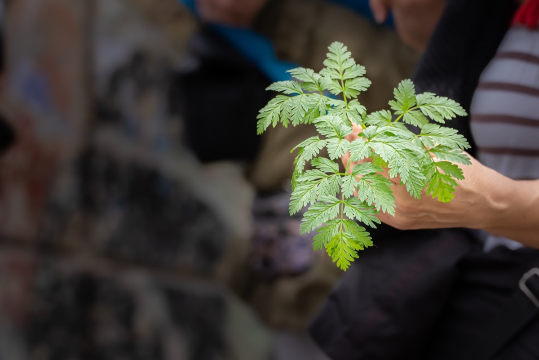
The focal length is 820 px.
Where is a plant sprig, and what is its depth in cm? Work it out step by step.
Position in the image: (364, 150)
Endpoints: (268, 89), (449, 200)
Apparent size = √((449 − 268)² + (200 − 89)²) = 212 px
Physical size ≈ 19.6 cm
Distance from the camera = focal length × physical size / apparent size = 820 × 19.6 / 212 = 75.8 cm
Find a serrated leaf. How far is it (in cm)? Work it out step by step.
Position in the image: (442, 137)
Endpoints: (421, 132), (469, 143)
Apparent size = √((469 − 421)² + (143 − 132)²) = 49 px
Physical size ≈ 4.6 cm
Distance from the camera = focal length × physical size / apparent size = 820 × 4.6 / 49 = 77.0 cm
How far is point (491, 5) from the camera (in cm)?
91.9
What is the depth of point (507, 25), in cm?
89.3
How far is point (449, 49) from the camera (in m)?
0.919
